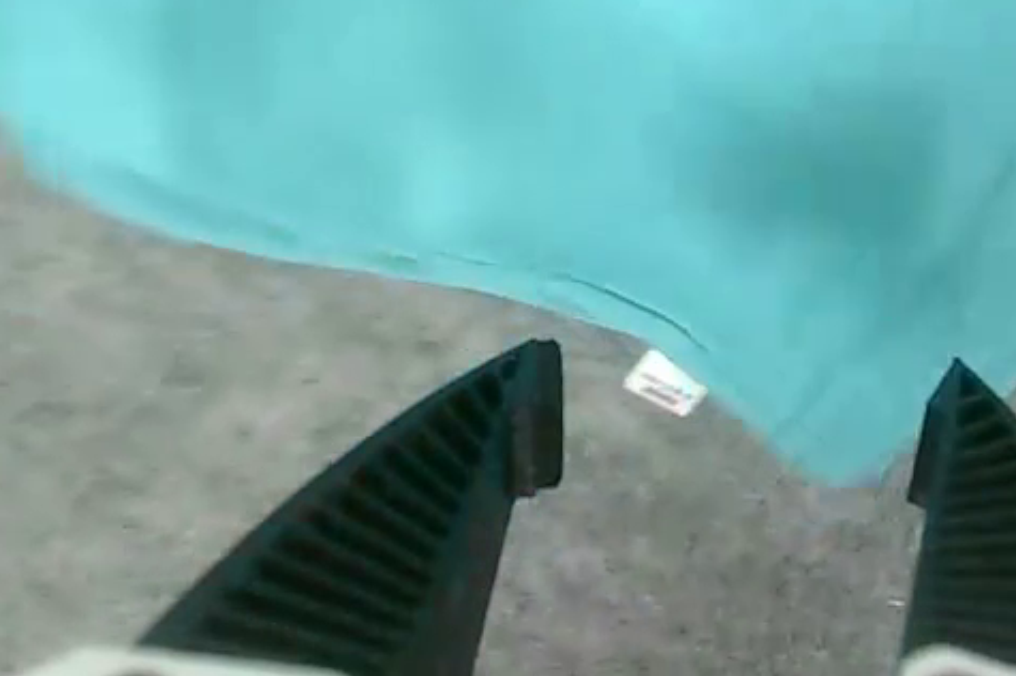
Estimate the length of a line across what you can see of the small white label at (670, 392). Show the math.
True size ≈ 1.5 cm
Edges: (636, 365), (691, 409)
Size in the image = √((691 − 636)² + (409 − 365)²) = 70 px
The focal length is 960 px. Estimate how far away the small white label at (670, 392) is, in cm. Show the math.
Depth = focal length × true size / size in the image = 960 × 1.5 / 70 = 20.6 cm
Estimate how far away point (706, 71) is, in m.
0.168
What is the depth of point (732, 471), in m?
0.205
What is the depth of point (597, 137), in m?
0.173
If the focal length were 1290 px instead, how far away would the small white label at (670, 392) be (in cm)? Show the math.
Depth = focal length × true size / size in the image = 1290 × 1.5 / 70 = 27.6 cm
